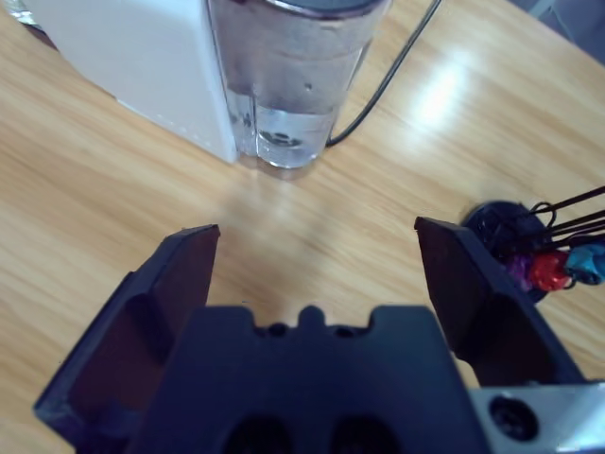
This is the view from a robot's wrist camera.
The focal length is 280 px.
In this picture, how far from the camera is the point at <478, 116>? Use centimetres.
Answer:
I'd say 32.4 cm.
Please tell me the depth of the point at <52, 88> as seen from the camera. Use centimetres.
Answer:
Maybe 25.6 cm.
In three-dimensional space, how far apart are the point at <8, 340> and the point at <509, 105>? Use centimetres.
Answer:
Estimated: 54.7 cm.
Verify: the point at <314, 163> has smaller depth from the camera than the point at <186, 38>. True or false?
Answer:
False
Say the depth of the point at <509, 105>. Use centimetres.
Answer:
Its depth is about 33.6 cm.
